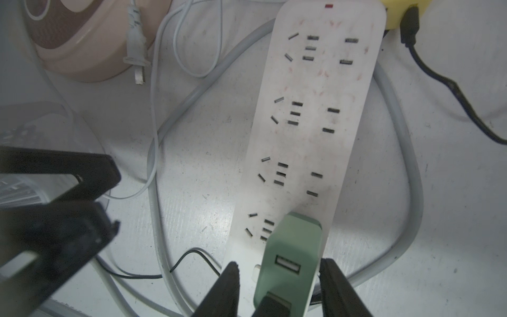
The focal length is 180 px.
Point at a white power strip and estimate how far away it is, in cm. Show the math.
Pixel: (315, 124)
Endpoints: (252, 125), (352, 148)
Apparent size = √((352 - 252)² + (148 - 125)²) = 103 px
Physical size ≈ 7.0 cm
Distance = focal length × physical size / apparent size = 180 × 7.0 / 103 = 12.2 cm
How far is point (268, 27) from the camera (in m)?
0.16
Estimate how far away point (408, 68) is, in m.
0.14
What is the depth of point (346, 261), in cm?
15.4
